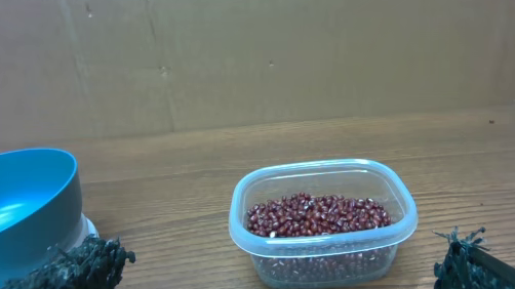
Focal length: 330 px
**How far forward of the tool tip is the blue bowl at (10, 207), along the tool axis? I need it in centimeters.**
22.0

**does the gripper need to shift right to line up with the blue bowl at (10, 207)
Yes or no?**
No.

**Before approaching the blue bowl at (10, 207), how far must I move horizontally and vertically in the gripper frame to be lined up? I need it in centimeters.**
left: 30.0 / down: 15.0

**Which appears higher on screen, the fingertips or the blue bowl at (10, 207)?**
The blue bowl at (10, 207).

